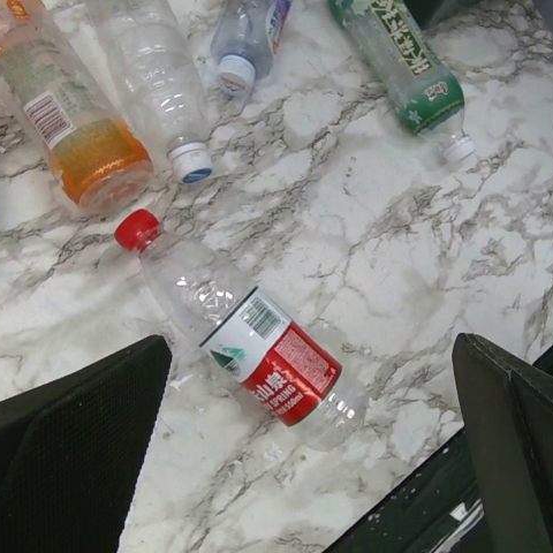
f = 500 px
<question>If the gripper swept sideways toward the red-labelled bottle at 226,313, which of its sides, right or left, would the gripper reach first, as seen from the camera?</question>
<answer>Right.</answer>
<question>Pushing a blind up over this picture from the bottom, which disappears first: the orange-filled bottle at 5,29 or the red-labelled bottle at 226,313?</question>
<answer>The red-labelled bottle.</answer>
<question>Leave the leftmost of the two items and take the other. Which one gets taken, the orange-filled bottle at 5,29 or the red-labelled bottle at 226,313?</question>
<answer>The red-labelled bottle.</answer>
